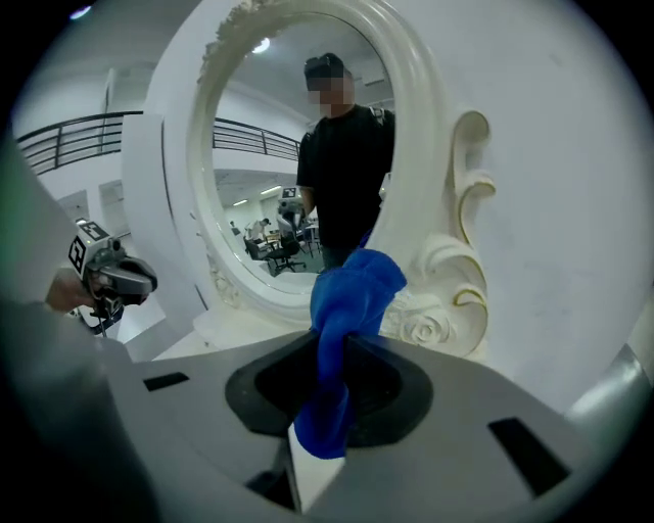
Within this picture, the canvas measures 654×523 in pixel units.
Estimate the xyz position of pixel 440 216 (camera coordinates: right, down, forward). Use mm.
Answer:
(108, -42, 129)

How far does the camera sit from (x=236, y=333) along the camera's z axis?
34.5cm

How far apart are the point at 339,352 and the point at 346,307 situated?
3.2 cm

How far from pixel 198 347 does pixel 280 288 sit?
17.47 inches

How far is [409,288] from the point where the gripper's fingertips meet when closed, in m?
0.124

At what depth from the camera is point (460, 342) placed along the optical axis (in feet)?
0.505

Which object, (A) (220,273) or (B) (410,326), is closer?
(B) (410,326)

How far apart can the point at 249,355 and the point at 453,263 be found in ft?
0.624

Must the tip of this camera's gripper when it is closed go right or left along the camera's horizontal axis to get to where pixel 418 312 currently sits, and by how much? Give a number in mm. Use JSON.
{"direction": "right", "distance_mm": 118}

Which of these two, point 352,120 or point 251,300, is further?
point 352,120

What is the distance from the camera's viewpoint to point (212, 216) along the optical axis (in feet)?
1.135

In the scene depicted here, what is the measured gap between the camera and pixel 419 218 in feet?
0.465

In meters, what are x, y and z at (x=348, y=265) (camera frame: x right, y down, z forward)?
(0.014, 0.005, 0.111)

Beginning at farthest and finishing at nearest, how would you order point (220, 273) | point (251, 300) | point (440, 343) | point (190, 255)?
point (190, 255) → point (220, 273) → point (251, 300) → point (440, 343)

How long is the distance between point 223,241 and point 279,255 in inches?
112.86

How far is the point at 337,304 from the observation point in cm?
9.9

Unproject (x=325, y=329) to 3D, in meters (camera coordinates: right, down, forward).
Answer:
(-0.003, 0.046, 0.095)

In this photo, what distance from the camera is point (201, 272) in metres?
0.621

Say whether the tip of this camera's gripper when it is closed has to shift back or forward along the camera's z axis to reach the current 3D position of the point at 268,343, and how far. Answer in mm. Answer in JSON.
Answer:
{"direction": "back", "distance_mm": 28}

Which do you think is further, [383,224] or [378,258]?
[383,224]

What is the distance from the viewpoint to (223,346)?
300 millimetres

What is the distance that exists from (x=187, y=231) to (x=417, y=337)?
2.958 feet

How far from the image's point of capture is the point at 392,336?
206mm

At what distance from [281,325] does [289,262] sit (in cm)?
298.1

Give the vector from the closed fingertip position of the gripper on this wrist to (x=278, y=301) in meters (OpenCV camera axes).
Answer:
(-0.096, 0.034, 0.189)

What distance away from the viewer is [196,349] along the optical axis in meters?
0.395

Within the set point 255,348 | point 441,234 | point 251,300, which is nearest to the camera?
point 255,348
